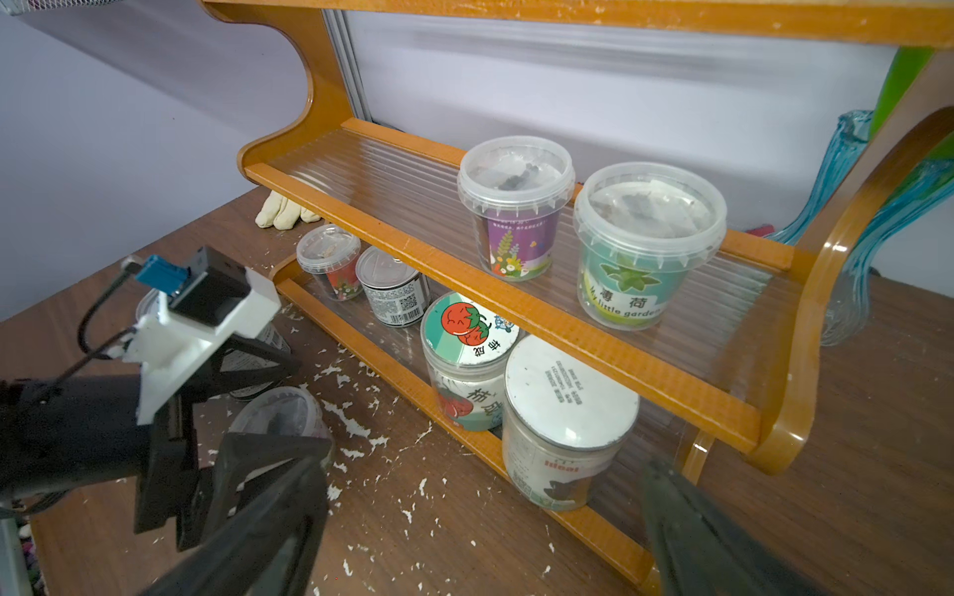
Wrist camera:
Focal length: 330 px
[request] Of the two, the cream glove located at x=279, y=214 and the white-lidded jar located at x=518, y=177, which is closest to the camera?
[A] the white-lidded jar
[B] the cream glove
[reply] A
[request] narrower than 8.1 centimetres, the white-lidded jar located at x=518, y=177?
[A] Yes
[B] No
[reply] A
